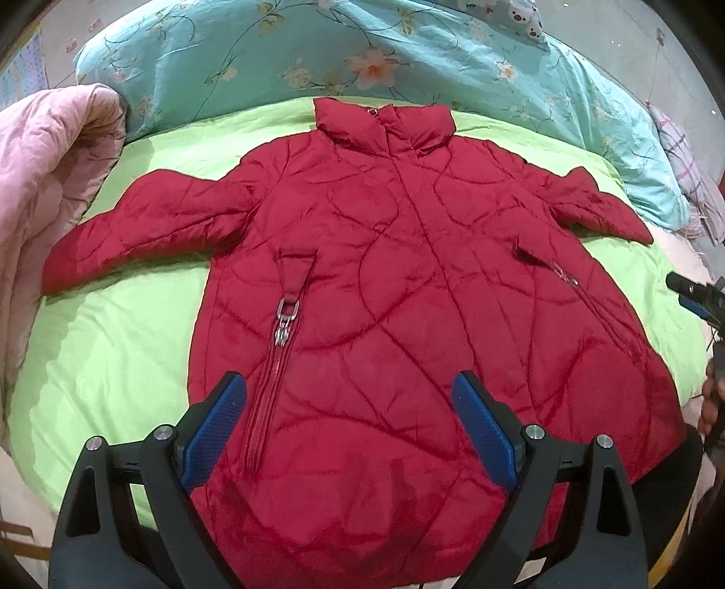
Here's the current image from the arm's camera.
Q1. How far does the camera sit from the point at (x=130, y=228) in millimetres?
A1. The depth is 253 mm.

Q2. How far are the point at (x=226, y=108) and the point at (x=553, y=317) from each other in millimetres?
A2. roughly 630 mm

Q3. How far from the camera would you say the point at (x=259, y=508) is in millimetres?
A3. Roughly 134 mm from the viewpoint.

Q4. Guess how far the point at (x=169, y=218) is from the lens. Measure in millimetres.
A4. I'd say 258 mm.

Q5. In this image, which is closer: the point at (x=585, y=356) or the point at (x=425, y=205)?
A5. Going with the point at (x=585, y=356).

